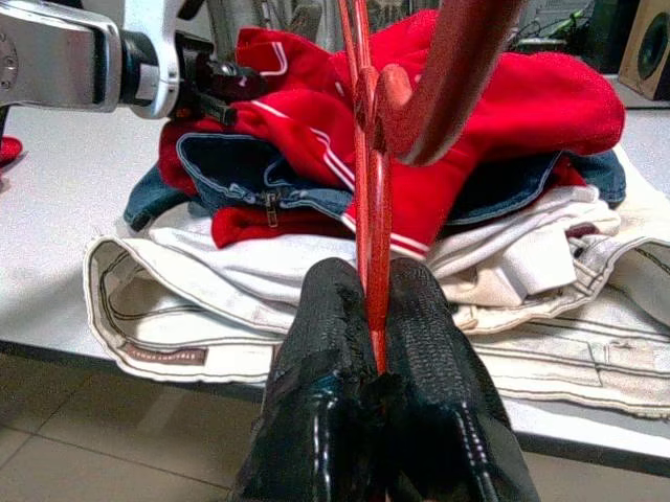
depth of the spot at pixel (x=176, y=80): 0.283 meters
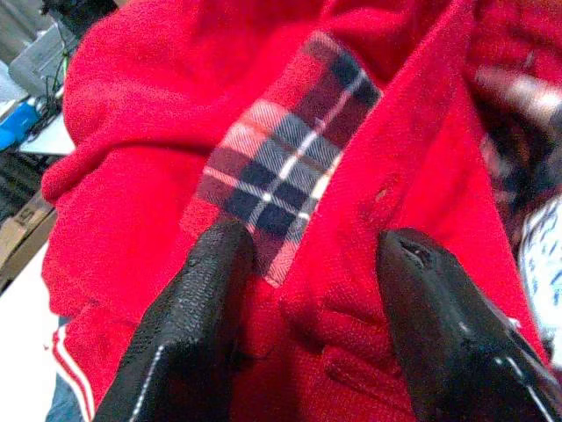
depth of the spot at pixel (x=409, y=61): 0.103 meters
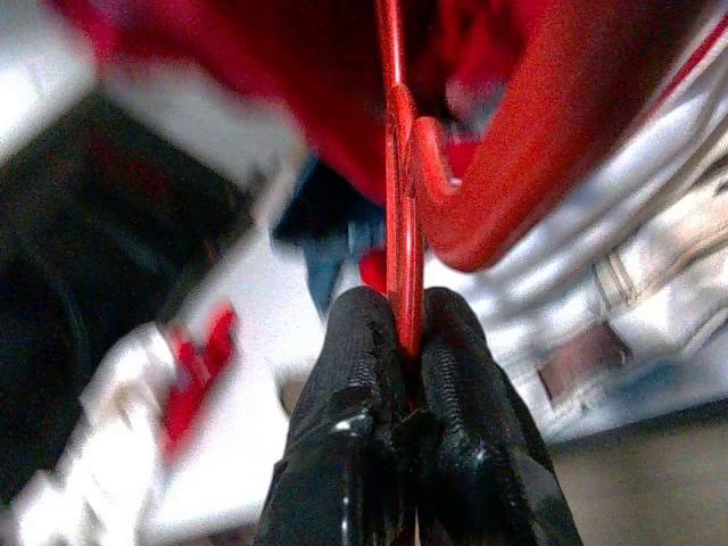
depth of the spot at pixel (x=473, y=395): 0.064 meters
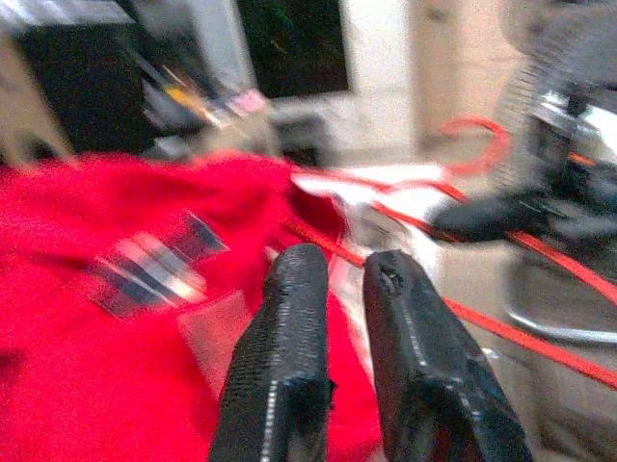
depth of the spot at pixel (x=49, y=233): 0.251 meters
